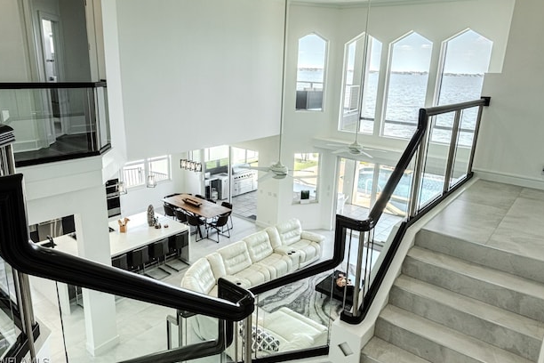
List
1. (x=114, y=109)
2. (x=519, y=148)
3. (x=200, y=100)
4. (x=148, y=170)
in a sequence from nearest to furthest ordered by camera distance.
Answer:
(x=519, y=148), (x=114, y=109), (x=200, y=100), (x=148, y=170)

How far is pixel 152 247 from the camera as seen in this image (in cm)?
863

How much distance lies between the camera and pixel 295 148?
11.5 metres

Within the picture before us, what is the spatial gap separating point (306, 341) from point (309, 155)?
27.8ft

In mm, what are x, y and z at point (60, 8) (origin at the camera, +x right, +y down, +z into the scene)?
(-4146, -3381, 7433)

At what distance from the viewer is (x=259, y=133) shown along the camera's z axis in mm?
10591

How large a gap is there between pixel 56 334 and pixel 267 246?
687cm

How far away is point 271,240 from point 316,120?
431cm

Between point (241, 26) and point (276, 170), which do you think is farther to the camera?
point (241, 26)

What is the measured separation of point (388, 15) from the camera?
399 inches

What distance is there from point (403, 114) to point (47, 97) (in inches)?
333

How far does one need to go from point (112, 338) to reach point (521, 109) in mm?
6719

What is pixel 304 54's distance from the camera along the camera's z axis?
1106 cm

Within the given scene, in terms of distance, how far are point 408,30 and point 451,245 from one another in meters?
8.42

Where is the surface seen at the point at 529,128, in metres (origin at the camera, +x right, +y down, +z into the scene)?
(3.16, -0.65, 4.66)

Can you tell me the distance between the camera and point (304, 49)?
1101cm

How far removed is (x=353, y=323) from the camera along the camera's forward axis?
8.66ft

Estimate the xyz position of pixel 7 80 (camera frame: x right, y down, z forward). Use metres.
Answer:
(-4.53, -1.73, 6.50)

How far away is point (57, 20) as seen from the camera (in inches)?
291

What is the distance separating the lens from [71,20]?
7.64 m

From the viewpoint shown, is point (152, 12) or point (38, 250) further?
point (152, 12)

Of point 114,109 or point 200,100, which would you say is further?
point 200,100

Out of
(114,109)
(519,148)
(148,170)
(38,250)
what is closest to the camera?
(38,250)
